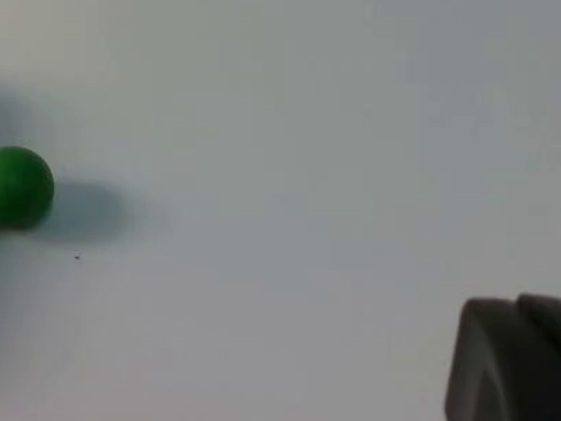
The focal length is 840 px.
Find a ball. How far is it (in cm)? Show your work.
Location: (13, 185)
Edge pixels: (12, 147), (12, 229)
Apparent size = 229 - 147 = 82 px
Real size ~ 4.5 cm
Distance from the camera = focal length * real size / apparent size = 840 * 4.5 / 82 = 46.1 cm
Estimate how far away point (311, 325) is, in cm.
42.9
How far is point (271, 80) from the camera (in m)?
0.542
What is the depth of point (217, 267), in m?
0.451
